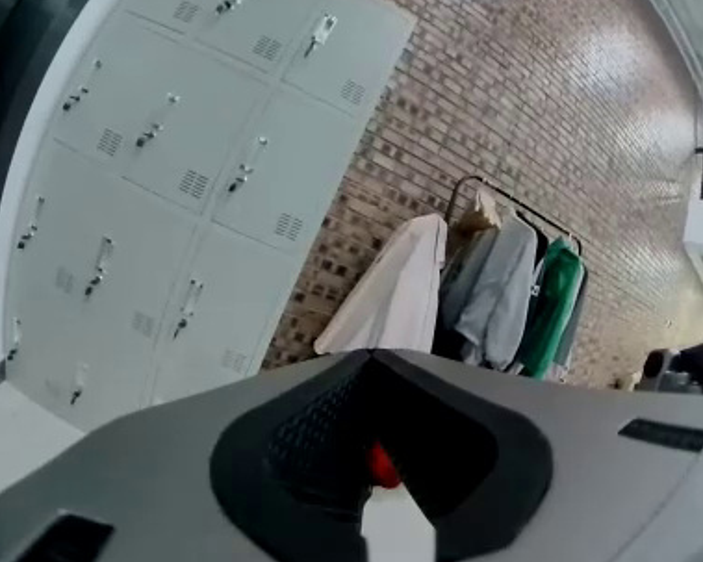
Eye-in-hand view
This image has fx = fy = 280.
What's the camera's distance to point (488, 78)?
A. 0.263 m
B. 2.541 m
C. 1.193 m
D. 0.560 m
C
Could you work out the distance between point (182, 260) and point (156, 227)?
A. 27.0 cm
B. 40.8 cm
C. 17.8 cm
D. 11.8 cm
D
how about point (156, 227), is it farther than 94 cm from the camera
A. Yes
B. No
B
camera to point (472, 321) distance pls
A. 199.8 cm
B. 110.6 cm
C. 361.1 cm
B
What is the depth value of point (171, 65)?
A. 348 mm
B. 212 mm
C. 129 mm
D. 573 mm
D
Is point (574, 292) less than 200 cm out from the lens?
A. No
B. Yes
B
